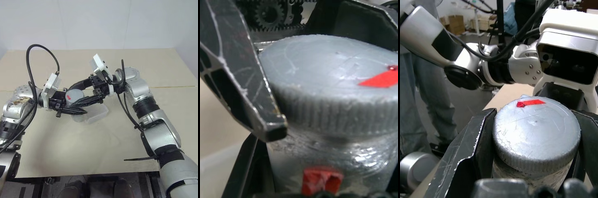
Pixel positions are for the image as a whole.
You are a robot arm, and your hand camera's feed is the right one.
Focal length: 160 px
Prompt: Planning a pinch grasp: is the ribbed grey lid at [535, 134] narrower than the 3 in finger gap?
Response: yes

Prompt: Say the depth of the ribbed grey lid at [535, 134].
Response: approx. 7.7 cm

